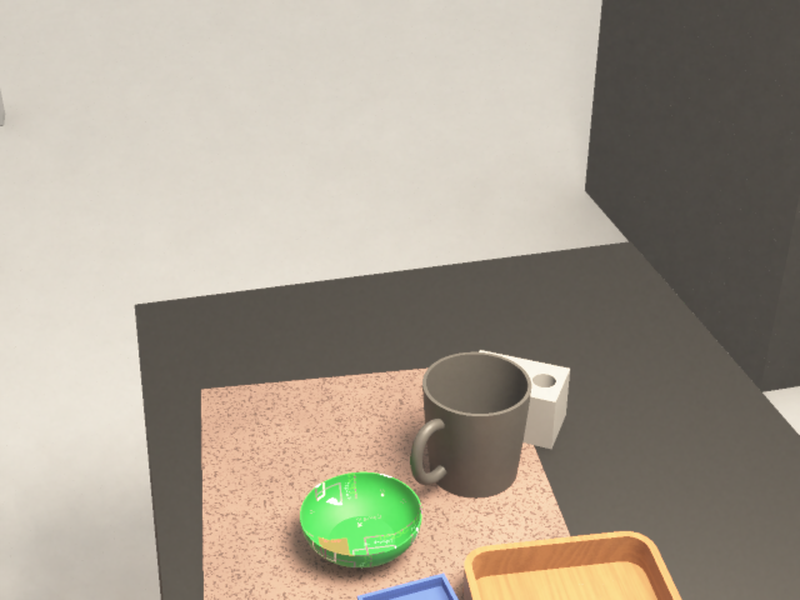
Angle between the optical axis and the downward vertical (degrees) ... 58
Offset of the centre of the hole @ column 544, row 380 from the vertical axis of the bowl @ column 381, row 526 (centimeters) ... 21.7
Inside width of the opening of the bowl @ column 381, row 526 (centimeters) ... 9.5
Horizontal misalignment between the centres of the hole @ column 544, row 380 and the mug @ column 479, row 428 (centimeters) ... 8.7
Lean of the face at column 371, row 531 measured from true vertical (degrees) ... 90
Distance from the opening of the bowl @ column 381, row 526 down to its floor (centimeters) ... 2.9
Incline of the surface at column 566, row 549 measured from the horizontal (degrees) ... 89
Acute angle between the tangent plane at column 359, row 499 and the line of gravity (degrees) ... 48
